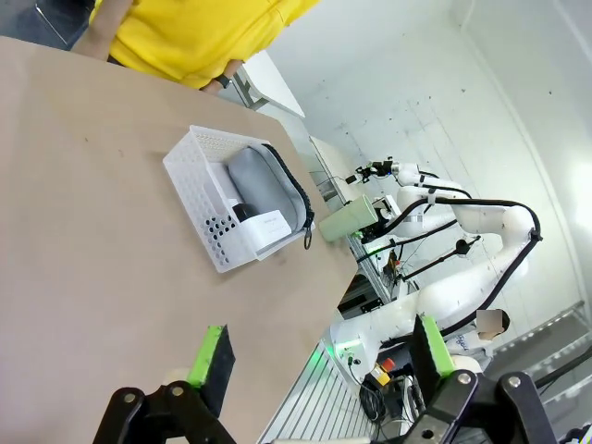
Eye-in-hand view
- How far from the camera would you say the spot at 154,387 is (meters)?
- It's 0.287 meters away.
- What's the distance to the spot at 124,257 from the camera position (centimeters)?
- Maybe 33.6 centimeters.
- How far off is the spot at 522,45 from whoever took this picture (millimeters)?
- It's about 1954 millimeters away.
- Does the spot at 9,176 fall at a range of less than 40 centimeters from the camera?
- Yes
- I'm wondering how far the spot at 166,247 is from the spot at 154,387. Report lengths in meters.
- Approximately 0.177 meters.
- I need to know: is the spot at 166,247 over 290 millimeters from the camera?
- Yes
